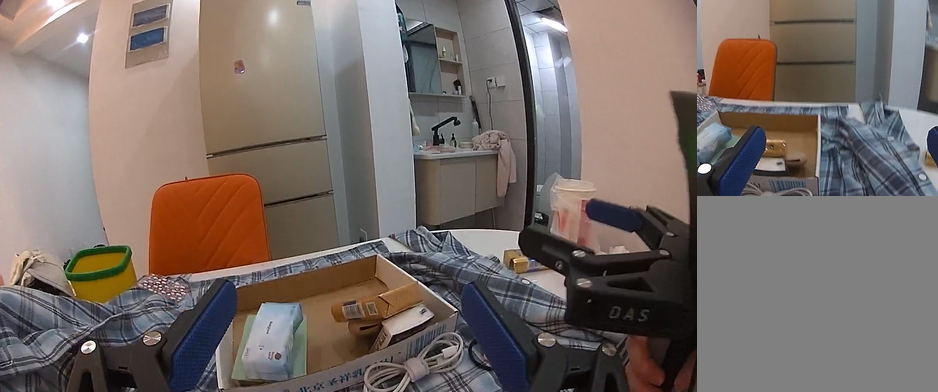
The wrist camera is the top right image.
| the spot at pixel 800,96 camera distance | 1.23 m |
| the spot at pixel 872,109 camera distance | 0.48 m |
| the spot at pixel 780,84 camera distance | 1.22 m |
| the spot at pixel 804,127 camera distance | 0.41 m |
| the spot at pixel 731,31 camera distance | 1.60 m |
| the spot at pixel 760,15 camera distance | 1.53 m |
